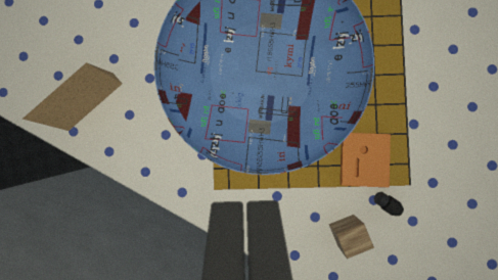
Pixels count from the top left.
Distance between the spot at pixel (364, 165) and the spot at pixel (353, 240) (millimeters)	95 millimeters
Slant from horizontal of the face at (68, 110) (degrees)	74 degrees
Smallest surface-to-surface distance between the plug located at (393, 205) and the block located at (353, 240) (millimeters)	30 millimeters
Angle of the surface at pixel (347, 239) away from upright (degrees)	89 degrees
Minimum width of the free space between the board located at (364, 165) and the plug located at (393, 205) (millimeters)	5 millimeters
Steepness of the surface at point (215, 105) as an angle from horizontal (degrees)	29 degrees
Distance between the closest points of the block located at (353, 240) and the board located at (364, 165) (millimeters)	38 millimeters
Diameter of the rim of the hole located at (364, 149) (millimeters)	11 millimeters
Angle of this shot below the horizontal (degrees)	87 degrees
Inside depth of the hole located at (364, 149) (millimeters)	7 millimeters
